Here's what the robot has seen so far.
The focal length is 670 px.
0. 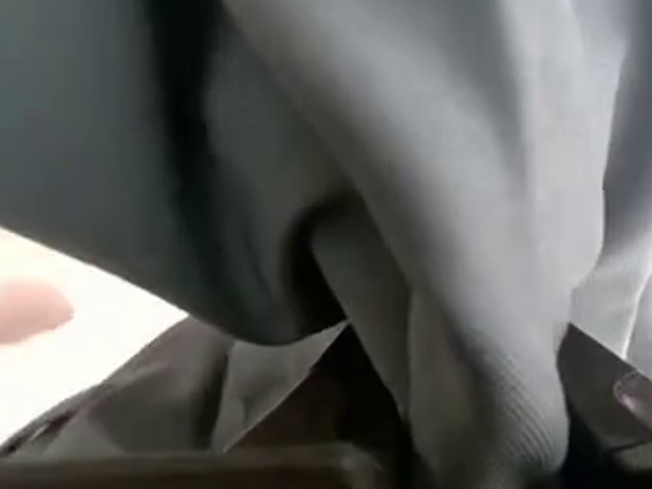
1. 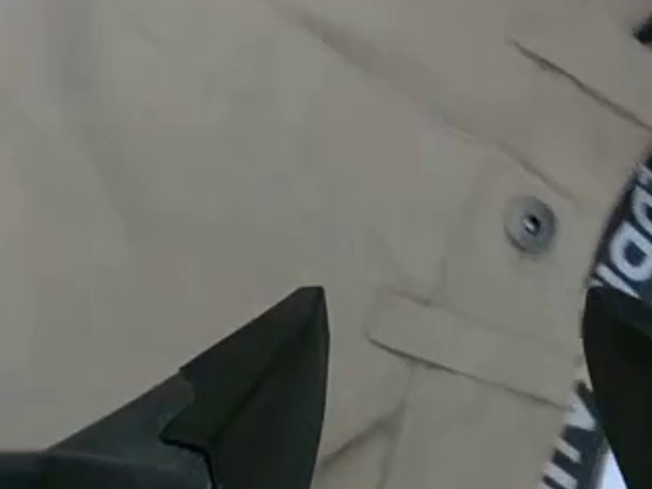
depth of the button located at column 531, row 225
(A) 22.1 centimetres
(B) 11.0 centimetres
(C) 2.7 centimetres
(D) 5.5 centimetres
A
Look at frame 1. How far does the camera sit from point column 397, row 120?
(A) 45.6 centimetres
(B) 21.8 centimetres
B
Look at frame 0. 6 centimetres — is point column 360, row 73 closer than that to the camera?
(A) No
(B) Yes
A
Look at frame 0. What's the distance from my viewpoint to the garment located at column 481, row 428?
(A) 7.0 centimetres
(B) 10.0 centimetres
A
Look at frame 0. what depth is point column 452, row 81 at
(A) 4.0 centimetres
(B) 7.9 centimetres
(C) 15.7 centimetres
B
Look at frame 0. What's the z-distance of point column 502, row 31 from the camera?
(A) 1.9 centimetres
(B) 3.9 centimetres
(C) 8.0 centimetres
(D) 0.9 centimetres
C
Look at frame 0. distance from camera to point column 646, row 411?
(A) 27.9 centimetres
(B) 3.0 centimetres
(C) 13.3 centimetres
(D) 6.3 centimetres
D
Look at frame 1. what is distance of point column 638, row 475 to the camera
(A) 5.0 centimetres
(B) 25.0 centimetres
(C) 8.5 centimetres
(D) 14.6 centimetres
C
